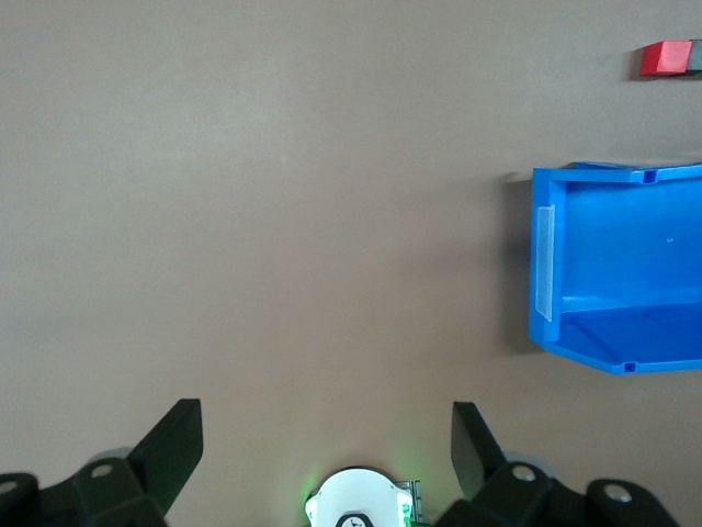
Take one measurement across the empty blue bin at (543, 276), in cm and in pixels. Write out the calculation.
Real size: about 24.4 cm
Edges: (615, 165), (615, 372)
Size in the image = 372 - 165 = 207 px
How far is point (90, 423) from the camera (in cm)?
70.2
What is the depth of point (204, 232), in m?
0.606
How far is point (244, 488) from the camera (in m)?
0.731
